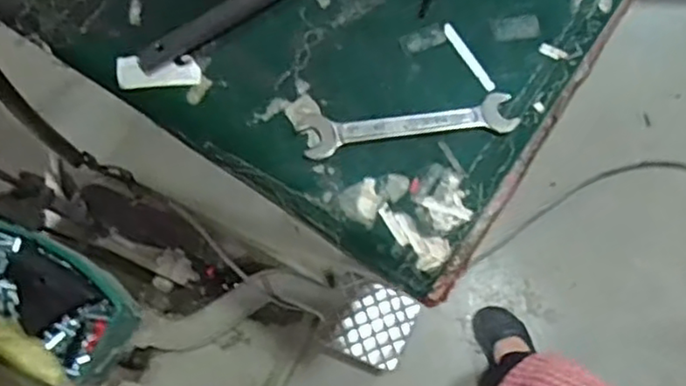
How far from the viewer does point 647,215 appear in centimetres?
132.2

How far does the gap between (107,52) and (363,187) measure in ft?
0.82

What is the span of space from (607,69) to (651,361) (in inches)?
23.72

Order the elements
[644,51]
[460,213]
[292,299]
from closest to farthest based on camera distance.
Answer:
[460,213]
[292,299]
[644,51]

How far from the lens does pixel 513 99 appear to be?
1.753 feet

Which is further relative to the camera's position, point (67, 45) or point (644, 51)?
point (644, 51)

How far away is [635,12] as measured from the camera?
1378 mm

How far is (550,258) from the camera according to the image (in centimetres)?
131.6

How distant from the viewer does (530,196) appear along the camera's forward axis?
1333mm

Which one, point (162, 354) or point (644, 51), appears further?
point (644, 51)

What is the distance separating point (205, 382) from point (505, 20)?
90.8 cm

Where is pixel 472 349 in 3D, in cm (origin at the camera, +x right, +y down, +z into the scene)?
(25.3, 30.5, 127.7)

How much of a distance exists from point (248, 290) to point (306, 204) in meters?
0.71

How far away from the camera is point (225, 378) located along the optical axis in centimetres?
121.4

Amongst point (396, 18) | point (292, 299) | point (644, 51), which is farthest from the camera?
point (644, 51)

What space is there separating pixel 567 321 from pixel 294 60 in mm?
944

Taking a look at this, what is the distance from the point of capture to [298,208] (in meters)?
0.53

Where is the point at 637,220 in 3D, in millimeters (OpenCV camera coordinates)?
(606, 57, 1322)

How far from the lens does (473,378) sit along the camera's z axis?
1.27 m

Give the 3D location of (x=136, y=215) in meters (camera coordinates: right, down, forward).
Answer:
(-0.390, 0.042, 1.280)

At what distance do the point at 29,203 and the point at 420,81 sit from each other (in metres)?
0.57

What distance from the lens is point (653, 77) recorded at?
135.6cm

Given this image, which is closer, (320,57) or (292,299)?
(320,57)
